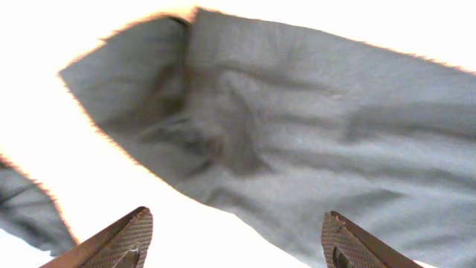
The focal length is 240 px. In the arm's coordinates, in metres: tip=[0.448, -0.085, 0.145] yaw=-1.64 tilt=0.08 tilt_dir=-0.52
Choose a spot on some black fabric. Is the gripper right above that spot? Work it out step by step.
Black fabric: pixel (30, 219)
Where the gripper would land: (233, 112)
Gap right in the image ≈ -0.221 m
Gap up in the image ≈ -0.121 m
Image right, in the arm's axes = (cos(yaw), sin(yaw)) = (cos(-1.64), sin(-1.64)) = (-0.069, -0.998)
Image up, in the arm's axes = (-sin(yaw), cos(yaw)) = (0.998, -0.069)
Move = gap right × image right + gap up × image up = -0.221 × (-0.069, -0.998) + (-0.121) × (0.998, -0.069) = (-0.106, 0.229) m
New position = tip + move = (0.448, -0.085) + (-0.106, 0.229) = (0.342, 0.144) m
Length of the move = √((-0.106)² + 0.229²) = 0.252 m
Lined up (within 0.02 m)? 0.252 ≥ 0.02, so no
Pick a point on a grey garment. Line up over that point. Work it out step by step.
Grey garment: pixel (294, 123)
Where the gripper would land: (233, 112)
Gap right in the image ≈ 0.060 m
Gap up in the image ≈ -0.010 m
Image right, in the arm's axes = (cos(yaw), sin(yaw)) = (cos(-1.64), sin(-1.64)) = (-0.069, -0.998)
Image up, in the arm's axes = (-sin(yaw), cos(yaw)) = (0.998, -0.069)
Move = gap right × image right + gap up × image up = 0.060 × (-0.069, -0.998) + (-0.010) × (0.998, -0.069) = (-0.014, -0.059) m
New position = tip + move = (0.448, -0.085) + (-0.014, -0.059) = (0.434, -0.144) m
Length of the move = √((-0.014)² + (-0.059)²) = 0.061 m
Already lined up (within 0.02 m)? 0.061 ≥ 0.02, so no
